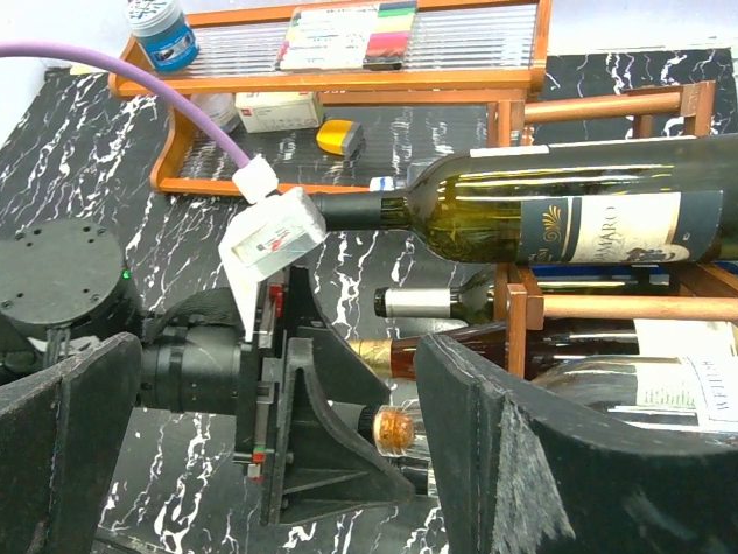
[request] If the gripper were lined up over the dark bottle located at 463,302 but meant to reach the uppermost wine bottle located at 683,197, which way should it shift in the image, left or right?
[reply] right
[request] If y coordinates were measured upward from the bottom edge of the photo, which of the dark bottle located at 463,302 or the uppermost wine bottle located at 683,197 would have the smaller y?
[reply] the dark bottle
[request] If this photo were flipped upside down, would the uppermost wine bottle located at 683,197 appear above the dark bottle located at 463,302?
[reply] no
[request] Compared with the uppermost wine bottle located at 683,197, does the dark bottle located at 463,302 need the focus ring turned more toward infinity?
[reply] yes
[request] If the robot pushed the dark bottle located at 463,302 sideways toward the uppermost wine bottle located at 683,197, would it push to the right or left, as seen by the camera?
[reply] right
[request] Suppose the dark bottle located at 463,302 and the uppermost wine bottle located at 683,197 traded spots. Would the dark bottle located at 463,302 then be nearer the camera than the uppermost wine bottle located at 683,197?
[reply] yes
